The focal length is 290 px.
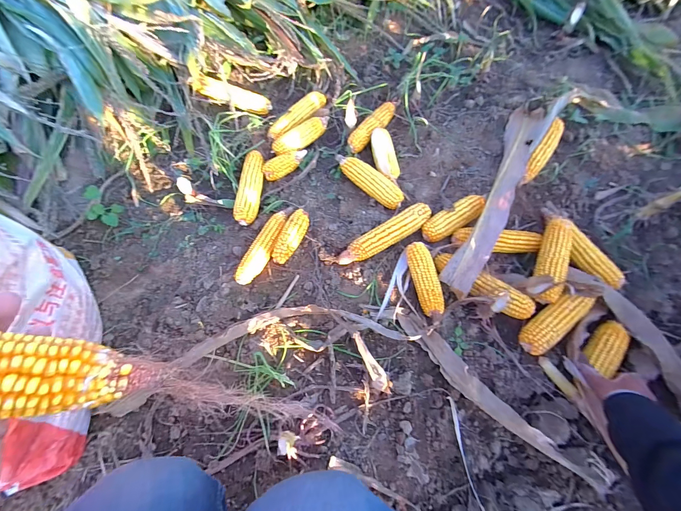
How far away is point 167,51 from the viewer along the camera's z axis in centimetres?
79.7

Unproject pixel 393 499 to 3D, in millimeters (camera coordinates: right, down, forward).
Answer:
(86, 394, 471)

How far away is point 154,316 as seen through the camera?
0.601 metres

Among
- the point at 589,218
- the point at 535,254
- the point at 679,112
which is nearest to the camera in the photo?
the point at 535,254

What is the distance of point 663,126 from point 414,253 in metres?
0.764

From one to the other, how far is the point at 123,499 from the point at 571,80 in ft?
3.912

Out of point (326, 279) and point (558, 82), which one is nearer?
point (326, 279)

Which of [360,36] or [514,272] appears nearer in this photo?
[514,272]

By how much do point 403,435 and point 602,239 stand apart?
0.590 metres

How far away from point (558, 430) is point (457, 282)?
0.962 feet

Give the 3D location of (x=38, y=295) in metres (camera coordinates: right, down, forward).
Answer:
(-0.408, 0.053, 0.394)

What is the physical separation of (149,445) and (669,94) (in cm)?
143.2

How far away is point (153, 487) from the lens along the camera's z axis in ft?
0.817

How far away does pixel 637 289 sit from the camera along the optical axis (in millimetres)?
592

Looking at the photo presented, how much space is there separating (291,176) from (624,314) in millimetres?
764

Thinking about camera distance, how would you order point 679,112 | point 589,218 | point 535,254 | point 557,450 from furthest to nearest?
point 679,112 → point 589,218 → point 535,254 → point 557,450

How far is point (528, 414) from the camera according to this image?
0.516 m

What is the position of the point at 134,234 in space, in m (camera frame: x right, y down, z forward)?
(-0.491, -0.049, 0.693)

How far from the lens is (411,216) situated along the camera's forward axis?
61.3 centimetres

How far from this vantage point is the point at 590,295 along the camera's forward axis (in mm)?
537

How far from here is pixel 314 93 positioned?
80.3 cm

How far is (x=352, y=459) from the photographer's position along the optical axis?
1.645 feet

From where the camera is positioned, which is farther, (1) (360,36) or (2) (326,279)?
(1) (360,36)
